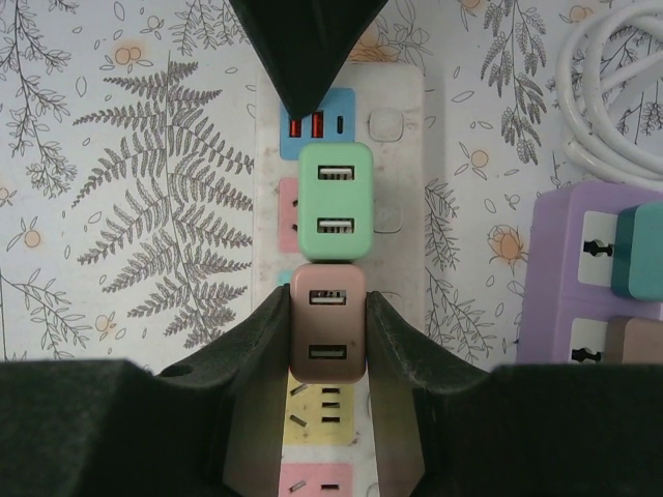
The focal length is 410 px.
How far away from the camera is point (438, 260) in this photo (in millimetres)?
214

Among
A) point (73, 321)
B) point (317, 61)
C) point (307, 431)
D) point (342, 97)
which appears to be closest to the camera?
point (307, 431)

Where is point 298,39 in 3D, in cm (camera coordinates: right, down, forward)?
(-1.2, -7.4, 14.6)

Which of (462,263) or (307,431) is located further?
(462,263)

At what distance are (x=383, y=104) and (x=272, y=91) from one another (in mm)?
51

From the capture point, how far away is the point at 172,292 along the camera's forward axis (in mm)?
208

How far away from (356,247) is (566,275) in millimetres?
111

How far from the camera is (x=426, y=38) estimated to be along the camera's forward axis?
0.722 feet

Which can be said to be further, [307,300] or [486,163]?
[486,163]

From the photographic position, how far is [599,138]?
0.642 feet

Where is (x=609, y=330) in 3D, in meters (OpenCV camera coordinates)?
(0.124, 0.038, 0.181)

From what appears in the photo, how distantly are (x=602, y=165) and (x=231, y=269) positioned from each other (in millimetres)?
191

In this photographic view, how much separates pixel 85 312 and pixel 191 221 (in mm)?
71

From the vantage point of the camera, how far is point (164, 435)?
31mm

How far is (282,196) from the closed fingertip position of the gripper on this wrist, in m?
0.057

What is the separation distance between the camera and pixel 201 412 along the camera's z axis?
32 mm

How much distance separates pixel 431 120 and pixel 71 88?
191 millimetres

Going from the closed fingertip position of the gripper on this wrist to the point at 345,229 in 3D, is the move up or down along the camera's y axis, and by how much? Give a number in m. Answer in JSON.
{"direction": "up", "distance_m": 0.025}

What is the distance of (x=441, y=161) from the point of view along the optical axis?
0.217 metres

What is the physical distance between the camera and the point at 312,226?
135 millimetres

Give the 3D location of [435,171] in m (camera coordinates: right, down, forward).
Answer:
(0.054, -0.040, 0.216)

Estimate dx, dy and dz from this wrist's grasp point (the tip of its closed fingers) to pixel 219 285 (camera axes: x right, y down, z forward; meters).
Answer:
(-0.057, 0.001, 0.060)

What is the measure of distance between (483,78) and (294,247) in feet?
0.461

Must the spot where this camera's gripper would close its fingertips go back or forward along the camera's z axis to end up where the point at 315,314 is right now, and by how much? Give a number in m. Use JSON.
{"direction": "back", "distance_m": 0.034}

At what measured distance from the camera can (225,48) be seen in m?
0.216

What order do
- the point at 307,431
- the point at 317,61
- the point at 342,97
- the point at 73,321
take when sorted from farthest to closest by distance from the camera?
the point at 73,321 → the point at 342,97 → the point at 317,61 → the point at 307,431

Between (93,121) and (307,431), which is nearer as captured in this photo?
(307,431)
